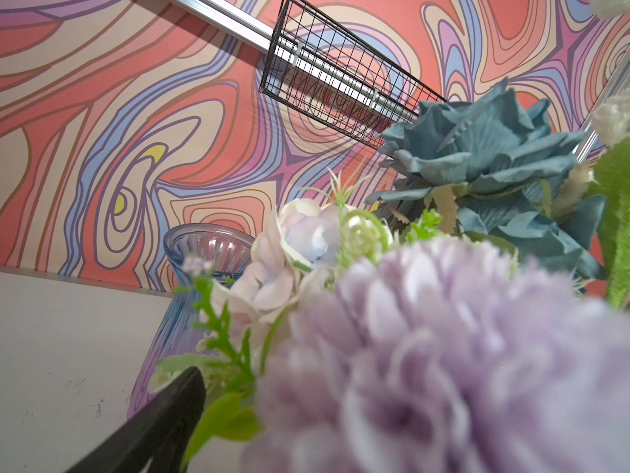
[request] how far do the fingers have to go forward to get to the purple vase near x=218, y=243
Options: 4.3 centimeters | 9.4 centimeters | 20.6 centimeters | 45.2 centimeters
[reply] 20.6 centimeters
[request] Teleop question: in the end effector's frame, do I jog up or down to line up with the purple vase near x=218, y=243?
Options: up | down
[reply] down
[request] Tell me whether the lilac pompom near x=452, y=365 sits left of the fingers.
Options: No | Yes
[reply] No
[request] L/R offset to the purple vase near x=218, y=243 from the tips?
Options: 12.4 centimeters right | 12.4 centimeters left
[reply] 12.4 centimeters left
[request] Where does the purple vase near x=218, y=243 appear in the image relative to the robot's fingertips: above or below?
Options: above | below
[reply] above
